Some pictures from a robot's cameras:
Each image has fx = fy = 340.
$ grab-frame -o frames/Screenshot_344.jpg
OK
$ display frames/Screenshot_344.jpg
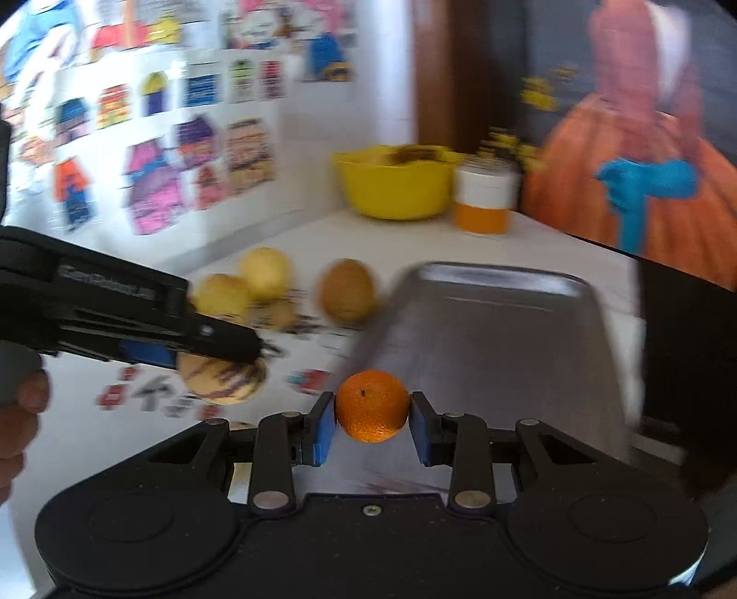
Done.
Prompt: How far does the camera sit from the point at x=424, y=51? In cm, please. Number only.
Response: 46.8

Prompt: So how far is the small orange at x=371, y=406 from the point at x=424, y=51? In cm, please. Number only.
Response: 61.6

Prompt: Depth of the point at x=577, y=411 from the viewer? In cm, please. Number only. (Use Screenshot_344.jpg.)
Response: 19.6

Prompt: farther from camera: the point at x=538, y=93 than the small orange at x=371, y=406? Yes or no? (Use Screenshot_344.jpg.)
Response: Yes

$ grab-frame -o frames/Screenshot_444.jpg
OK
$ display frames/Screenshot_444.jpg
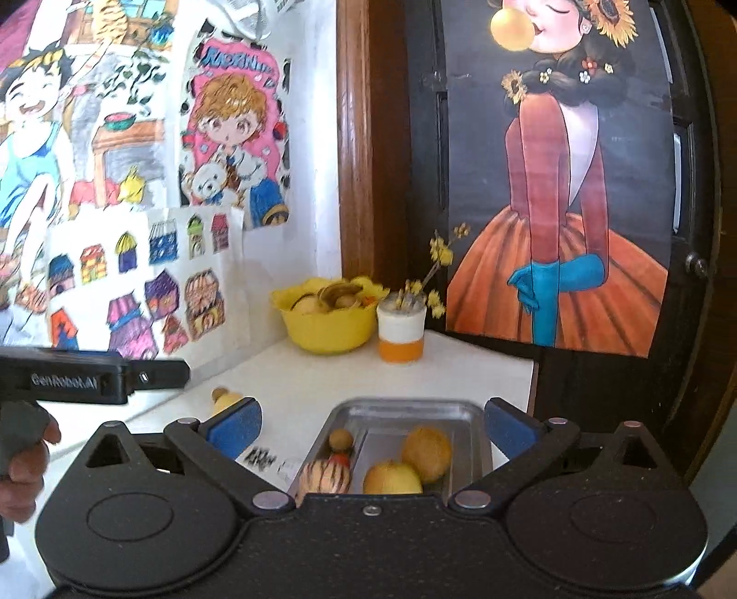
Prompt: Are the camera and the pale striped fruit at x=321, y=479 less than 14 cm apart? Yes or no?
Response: No

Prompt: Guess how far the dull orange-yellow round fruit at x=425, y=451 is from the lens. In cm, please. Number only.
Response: 32.1

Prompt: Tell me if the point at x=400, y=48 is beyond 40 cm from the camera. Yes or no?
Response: Yes

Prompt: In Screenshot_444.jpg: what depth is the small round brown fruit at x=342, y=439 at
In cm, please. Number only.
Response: 38.6

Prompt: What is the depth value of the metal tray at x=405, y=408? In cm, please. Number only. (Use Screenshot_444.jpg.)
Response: 45.0

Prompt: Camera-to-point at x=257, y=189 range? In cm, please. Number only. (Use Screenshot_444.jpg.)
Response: 56.9

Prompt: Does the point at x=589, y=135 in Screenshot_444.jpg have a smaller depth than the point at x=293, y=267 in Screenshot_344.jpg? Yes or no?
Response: No

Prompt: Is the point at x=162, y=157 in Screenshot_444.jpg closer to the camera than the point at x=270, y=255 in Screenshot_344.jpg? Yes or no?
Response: No

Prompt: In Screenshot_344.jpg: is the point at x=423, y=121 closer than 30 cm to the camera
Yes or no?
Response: No

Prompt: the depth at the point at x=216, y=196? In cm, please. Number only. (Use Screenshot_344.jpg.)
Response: 38.8

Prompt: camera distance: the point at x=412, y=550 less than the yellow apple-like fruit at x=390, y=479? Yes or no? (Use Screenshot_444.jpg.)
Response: Yes

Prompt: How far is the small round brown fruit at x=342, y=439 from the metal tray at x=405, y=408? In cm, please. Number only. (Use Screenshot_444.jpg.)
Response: 10.4

